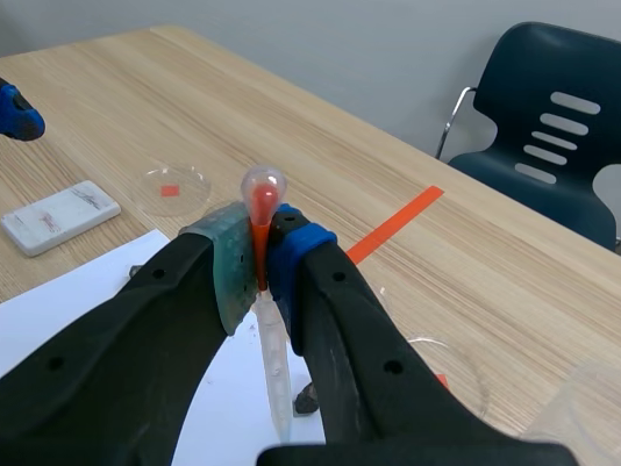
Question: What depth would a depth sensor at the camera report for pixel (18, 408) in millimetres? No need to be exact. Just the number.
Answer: 57

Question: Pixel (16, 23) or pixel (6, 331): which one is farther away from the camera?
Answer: pixel (16, 23)

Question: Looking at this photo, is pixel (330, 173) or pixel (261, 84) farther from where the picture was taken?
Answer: pixel (261, 84)

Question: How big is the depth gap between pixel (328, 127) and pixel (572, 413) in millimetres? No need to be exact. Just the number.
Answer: 405

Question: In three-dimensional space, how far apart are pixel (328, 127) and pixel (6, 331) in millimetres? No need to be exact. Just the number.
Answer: 503

